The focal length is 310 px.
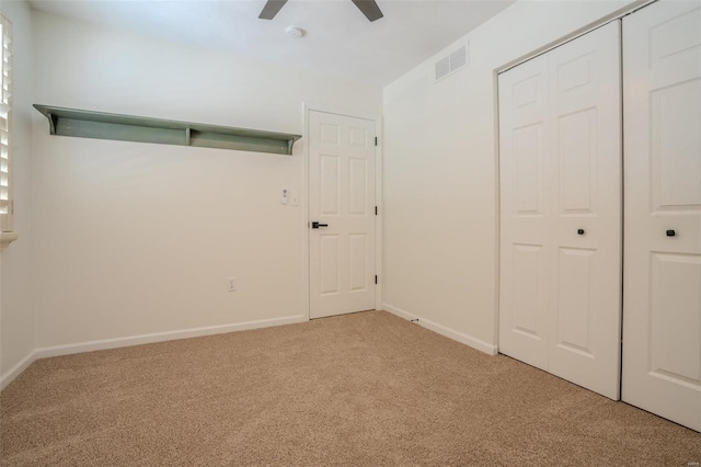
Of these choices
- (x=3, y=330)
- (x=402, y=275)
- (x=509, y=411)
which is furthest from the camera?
(x=402, y=275)

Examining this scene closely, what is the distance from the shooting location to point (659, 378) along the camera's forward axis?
5.29 ft

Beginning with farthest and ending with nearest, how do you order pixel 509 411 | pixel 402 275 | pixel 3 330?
pixel 402 275
pixel 3 330
pixel 509 411

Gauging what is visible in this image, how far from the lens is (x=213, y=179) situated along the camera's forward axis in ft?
9.48

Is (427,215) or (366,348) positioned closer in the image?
(366,348)

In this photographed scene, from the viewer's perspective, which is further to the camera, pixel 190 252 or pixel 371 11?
pixel 190 252

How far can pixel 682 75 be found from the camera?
1520 mm

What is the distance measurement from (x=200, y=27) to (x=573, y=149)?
2947mm

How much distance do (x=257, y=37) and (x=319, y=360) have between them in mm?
2741

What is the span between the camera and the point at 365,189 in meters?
3.61

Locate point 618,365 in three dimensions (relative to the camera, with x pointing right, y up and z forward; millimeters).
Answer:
(1533, -756, 1762)

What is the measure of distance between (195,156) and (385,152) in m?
2.03

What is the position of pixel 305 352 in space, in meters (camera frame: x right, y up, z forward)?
(-0.37, -0.97, 2.50)

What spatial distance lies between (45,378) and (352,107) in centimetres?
347

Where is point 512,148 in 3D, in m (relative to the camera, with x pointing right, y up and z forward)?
(1.22, 0.64, 2.32)

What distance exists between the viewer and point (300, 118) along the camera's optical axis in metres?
3.26

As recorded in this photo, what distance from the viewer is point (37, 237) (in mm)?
2350

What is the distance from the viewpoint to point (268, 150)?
10.2ft

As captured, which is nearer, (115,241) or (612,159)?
(612,159)

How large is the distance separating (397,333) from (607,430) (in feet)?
5.32

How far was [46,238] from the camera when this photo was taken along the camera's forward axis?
2.38 metres

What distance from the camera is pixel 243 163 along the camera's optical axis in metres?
3.01

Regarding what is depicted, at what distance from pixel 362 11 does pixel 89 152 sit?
2385 mm
